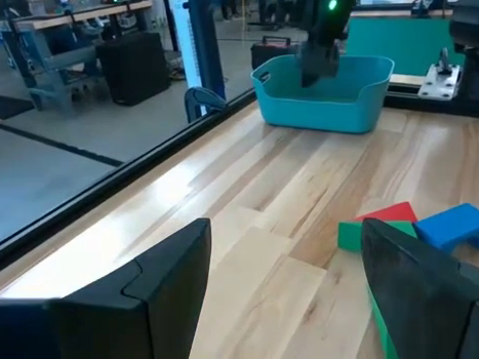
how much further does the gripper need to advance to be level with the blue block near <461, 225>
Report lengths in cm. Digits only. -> 14.6
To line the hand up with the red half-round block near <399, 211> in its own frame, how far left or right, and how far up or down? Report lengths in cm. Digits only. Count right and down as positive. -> (11.7, 7.8)
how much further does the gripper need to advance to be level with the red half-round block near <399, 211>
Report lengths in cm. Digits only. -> 17.8
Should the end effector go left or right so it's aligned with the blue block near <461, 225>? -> right
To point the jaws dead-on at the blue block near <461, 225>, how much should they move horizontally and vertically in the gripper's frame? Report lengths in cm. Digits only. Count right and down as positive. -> (15.5, 7.4)
